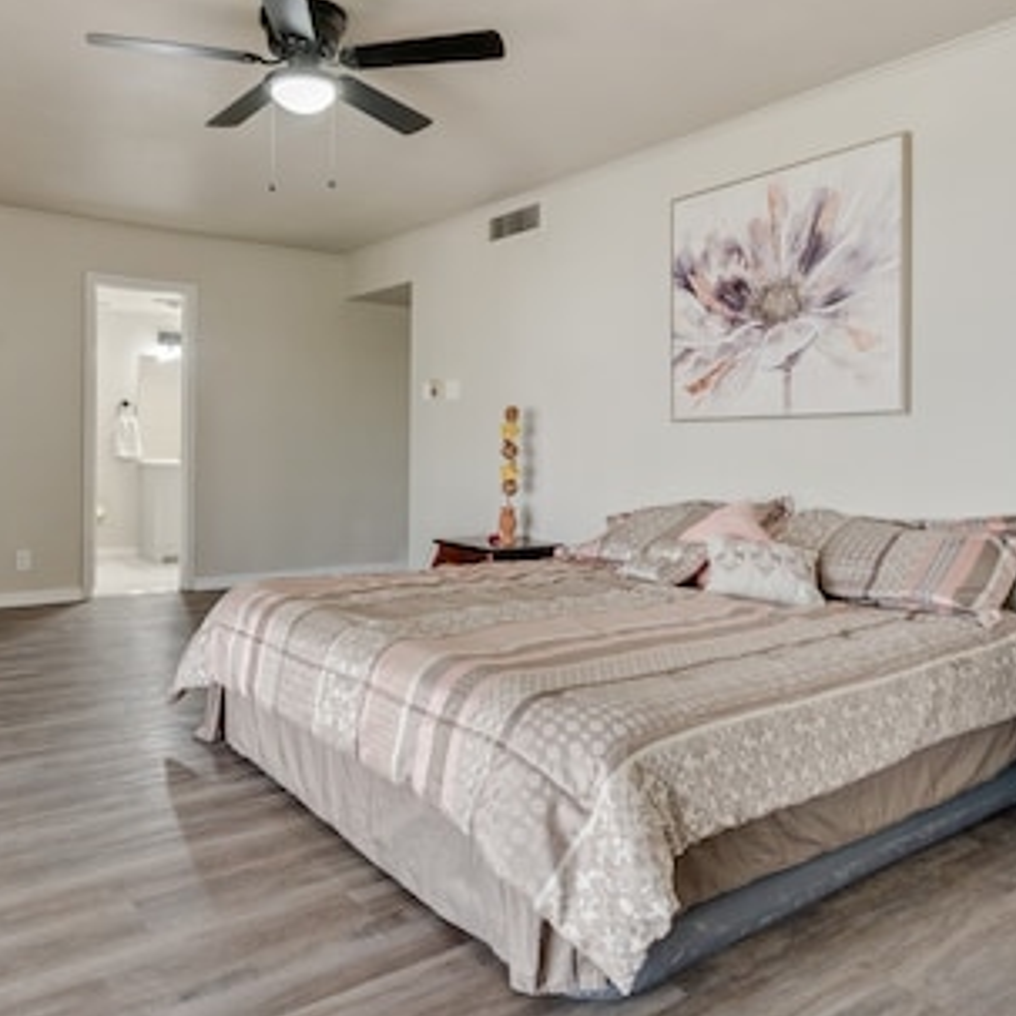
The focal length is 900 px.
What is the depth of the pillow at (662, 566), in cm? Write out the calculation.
Opposite edges: (628, 557), (704, 568)
Real size ≈ 31.2 cm
Size in pixels = √((704 − 628)² + (568 − 557)²) = 77 px
Distance = focal length × real size ÷ size in pixels = 900 × 31.2 ÷ 77 = 364.7 cm
